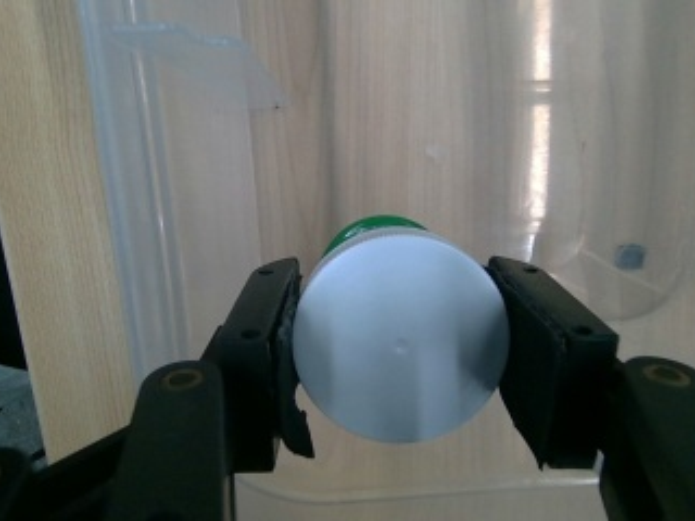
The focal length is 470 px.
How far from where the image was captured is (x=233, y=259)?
0.185 metres

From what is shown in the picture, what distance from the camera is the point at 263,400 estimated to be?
0.073 metres

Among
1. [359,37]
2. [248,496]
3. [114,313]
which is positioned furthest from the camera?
[248,496]

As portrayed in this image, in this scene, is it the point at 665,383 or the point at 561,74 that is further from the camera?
the point at 561,74

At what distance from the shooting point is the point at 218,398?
0.064m

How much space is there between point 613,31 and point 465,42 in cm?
5.4

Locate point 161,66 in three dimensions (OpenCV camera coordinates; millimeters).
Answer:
(-67, -70, 170)

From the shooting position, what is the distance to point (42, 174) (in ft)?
0.581

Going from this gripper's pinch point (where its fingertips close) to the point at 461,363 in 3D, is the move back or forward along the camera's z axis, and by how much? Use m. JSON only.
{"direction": "back", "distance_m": 0.026}

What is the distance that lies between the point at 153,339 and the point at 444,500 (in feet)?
0.478

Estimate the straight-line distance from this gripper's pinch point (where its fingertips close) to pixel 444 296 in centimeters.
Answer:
2.9

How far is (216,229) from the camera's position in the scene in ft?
0.600

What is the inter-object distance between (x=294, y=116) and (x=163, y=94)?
0.048 meters

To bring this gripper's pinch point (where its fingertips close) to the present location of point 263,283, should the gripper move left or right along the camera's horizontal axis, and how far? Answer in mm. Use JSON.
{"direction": "left", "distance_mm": 27}

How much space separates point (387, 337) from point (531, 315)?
25 millimetres

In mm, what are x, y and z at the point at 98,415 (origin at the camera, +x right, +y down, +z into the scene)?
(-104, 65, 198)

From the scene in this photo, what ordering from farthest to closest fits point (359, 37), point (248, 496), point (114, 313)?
point (248, 496)
point (114, 313)
point (359, 37)

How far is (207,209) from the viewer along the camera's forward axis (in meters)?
0.181

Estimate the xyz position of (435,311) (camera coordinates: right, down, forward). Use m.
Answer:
(0.016, 0.009, 0.085)

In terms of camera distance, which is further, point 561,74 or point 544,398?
point 561,74

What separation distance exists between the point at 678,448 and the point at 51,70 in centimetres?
20.6

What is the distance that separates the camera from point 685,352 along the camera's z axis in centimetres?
19.9

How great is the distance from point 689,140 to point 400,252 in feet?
0.531

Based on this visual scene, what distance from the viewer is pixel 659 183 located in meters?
0.183

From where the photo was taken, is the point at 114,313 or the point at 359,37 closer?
the point at 359,37

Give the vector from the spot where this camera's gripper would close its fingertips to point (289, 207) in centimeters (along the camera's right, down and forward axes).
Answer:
(-3.2, -2.7, 6.9)

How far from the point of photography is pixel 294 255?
0.186m
